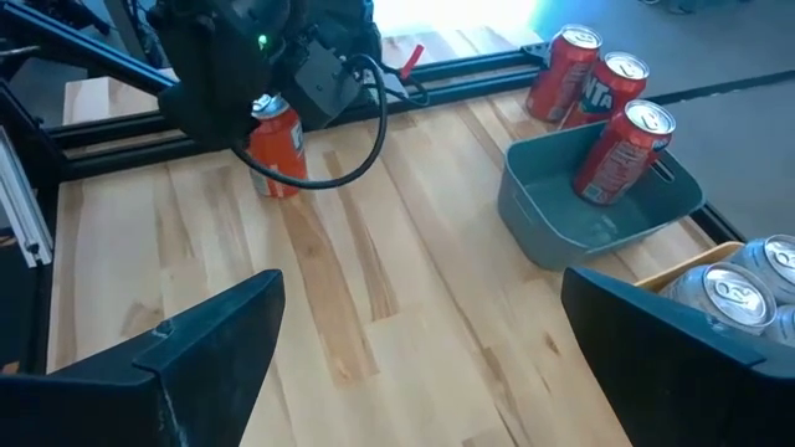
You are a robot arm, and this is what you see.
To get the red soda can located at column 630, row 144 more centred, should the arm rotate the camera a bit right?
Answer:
Yes.
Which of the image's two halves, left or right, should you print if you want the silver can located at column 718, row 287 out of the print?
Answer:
Left.
